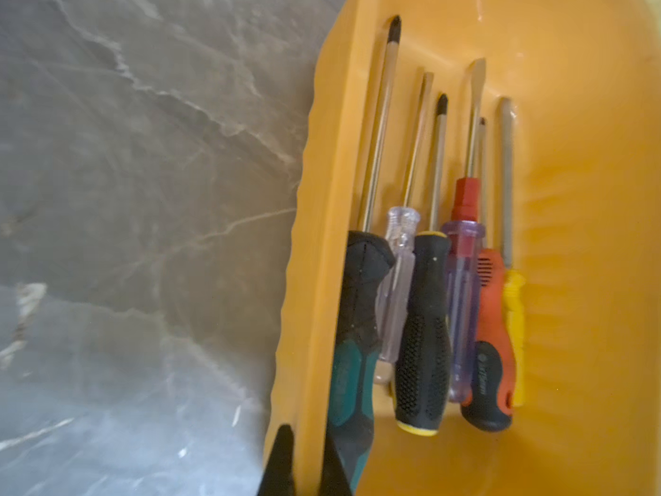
Q1. Determine the left-right offset of the screwdriver located at <423, 364> from the fingertips.
A1. I'd say 55 mm to the right.

Q2. Estimate how much forward motion is left before the fingertips draw even with the screwdriver located at <423, 364>.
A2. 44 mm or so.

